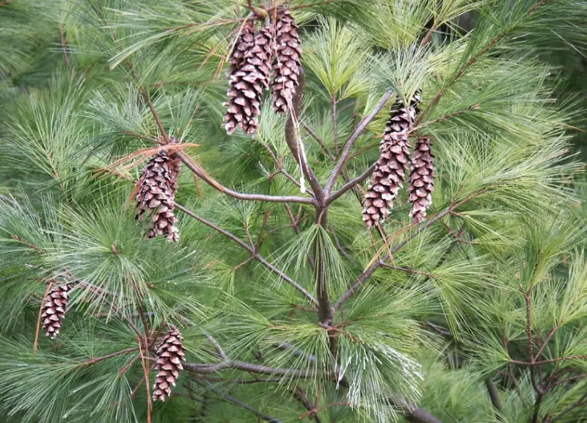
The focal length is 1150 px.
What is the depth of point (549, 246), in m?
1.332
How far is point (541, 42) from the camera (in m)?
1.139
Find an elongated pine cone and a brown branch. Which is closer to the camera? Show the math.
Elongated pine cone: pixel (390, 161), depth ≈ 112.7 cm
Brown branch: pixel (398, 247), depth ≈ 130.3 cm
Compare the depths: 112.7 < 130.3
Answer: elongated pine cone
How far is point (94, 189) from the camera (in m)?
1.329
